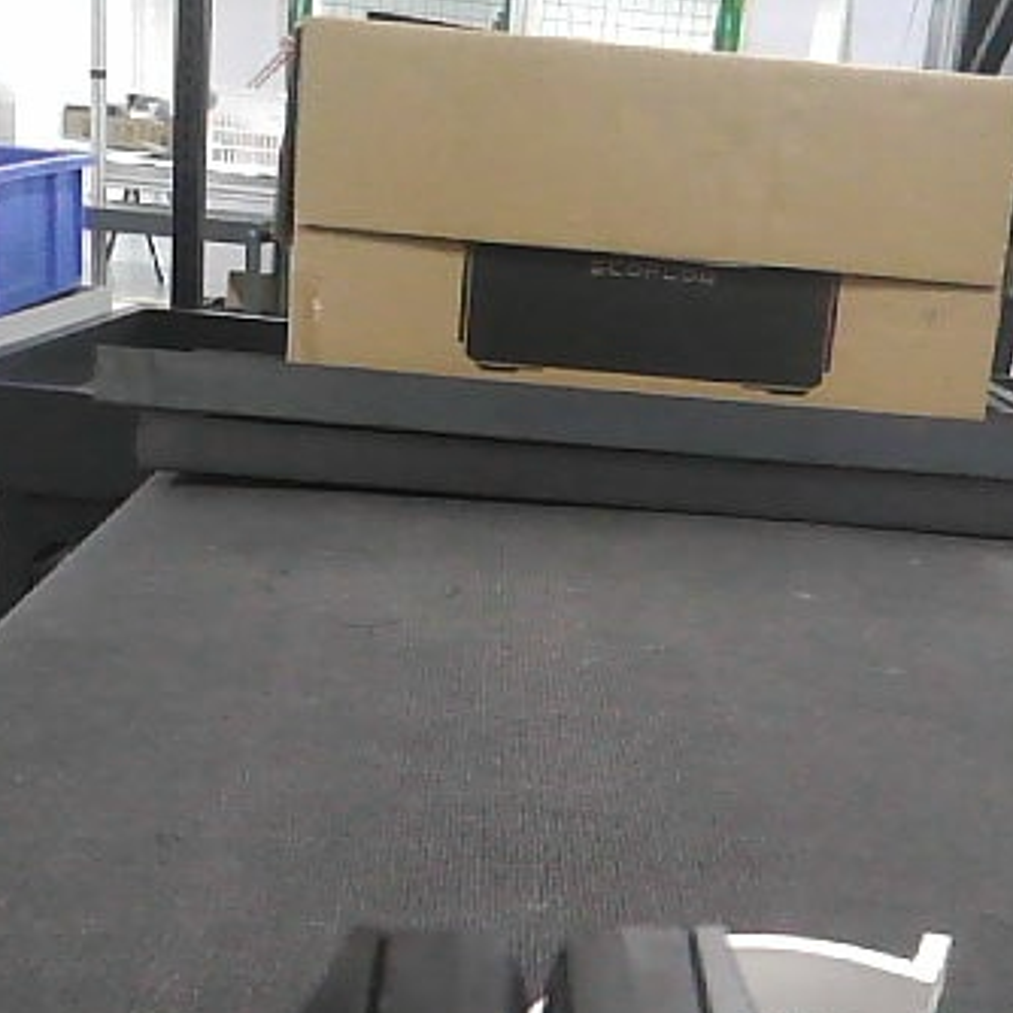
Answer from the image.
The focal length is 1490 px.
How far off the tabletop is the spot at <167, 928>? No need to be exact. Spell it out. Zero centimetres.
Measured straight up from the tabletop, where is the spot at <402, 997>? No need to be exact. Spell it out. Eighteen centimetres.
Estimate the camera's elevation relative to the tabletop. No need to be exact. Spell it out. Twenty-four centimetres.
